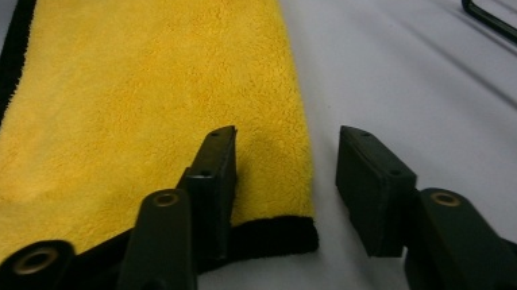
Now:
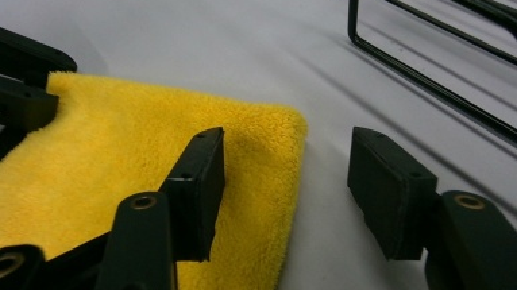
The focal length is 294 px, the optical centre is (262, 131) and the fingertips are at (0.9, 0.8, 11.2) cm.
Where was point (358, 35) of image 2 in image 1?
[472, 2]
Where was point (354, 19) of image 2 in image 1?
out of view
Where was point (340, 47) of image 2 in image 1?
[448, 14]
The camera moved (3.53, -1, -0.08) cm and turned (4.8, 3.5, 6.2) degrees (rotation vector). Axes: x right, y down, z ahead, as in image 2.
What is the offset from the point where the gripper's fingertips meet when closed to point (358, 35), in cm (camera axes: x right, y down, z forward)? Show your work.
Match in image 1: (472, 2)
Lens distortion: small
Corrected for the turn = (472, 2) rotated by (-4.8, -3.5, -6.2) degrees = (427, 15)
Disparity in x = 427 - 358 = 69 px
Pixels from centre = 427 - 262 = 165 px
Depth = (focal length * move right - pixels from centre * move ahead) / disparity = (294 * 3.53 - 165 * (-0.08)) / 69 = (1037.82 - (-13.2)) / 69 = 1051.02 / 69 = 15.2 cm
Right of the camera = (x - centre x) * depth / focal length = (358 - 262) * 15.2 / 294 = 5.0 cm
Down from the camera = (y - centre y) * depth / focal length = (35 - 131) * 15.2 / 294 = -5.0 cm
From the fingertips = (right, down, depth) - fingertips = (5.0, -5.0, 15.2) - (0.9, 0.8, 11.2) = (4.1, -5.8, 4.0) cm
Is that point where the fingertips would close? no
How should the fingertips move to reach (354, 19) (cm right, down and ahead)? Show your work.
Match in image 1: out of view, so can't triangulate
Depth by eye ≈ 13.7 cm
Right of the camera = (x - centre x) * depth / focal length = (354 - 262) * 13.7 / 294 = 4.3 cm
Down from the camera = (y - centre y) * depth / focal length = (19 - 131) * 13.7 / 294 = -5.2 cm
From the fingertips = (right, down, depth) - fingertips = (4.3, -5.2, 13.7) - (0.9, 0.8, 11.2) = (3.4, -6.0, 2.5) cm
Is that point where the fingertips would close? no
